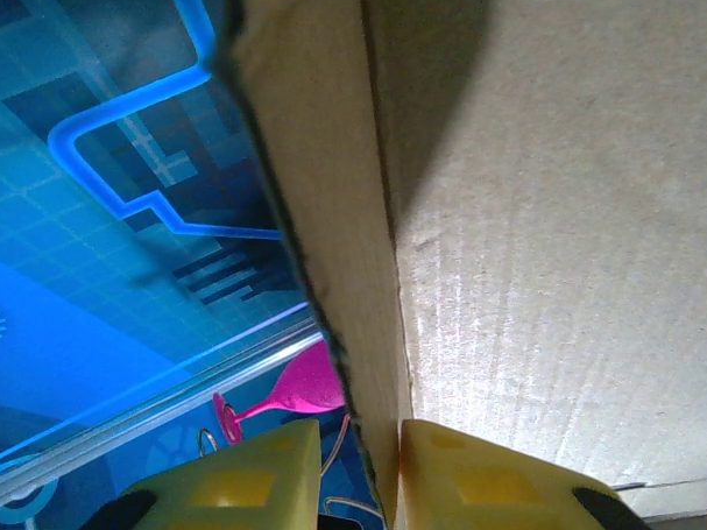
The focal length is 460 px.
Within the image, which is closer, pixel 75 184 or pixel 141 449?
pixel 75 184

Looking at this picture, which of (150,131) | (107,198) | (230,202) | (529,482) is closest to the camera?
(529,482)

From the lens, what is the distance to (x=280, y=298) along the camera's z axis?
0.717 metres

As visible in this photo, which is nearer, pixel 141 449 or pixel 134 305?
pixel 134 305

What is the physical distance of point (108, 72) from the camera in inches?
12.66

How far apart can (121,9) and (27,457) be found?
794 mm

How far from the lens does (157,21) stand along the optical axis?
1.012ft

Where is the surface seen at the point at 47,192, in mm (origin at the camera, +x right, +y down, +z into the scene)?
(-255, -60, 377)

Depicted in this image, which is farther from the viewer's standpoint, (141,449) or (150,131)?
(141,449)

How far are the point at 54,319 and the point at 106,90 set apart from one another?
308 mm

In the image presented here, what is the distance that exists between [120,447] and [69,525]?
13.5 centimetres

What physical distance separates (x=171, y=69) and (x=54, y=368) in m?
0.455

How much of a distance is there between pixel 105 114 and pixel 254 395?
1.908 ft

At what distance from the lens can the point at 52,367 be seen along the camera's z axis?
1.929ft

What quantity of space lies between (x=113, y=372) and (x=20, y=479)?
0.974 ft

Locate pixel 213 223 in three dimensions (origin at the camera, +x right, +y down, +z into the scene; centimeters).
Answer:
(-15.4, -4.6, 50.3)

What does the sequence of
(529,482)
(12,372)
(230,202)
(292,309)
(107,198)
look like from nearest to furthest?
1. (529,482)
2. (107,198)
3. (230,202)
4. (12,372)
5. (292,309)

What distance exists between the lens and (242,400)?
0.810 metres

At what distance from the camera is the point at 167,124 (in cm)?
37.6

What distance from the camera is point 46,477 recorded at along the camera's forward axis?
29.83 inches

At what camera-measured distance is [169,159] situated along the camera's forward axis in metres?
0.406

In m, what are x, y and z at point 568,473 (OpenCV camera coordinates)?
(0.032, 0.031, 0.066)

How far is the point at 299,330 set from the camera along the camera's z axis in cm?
81.9
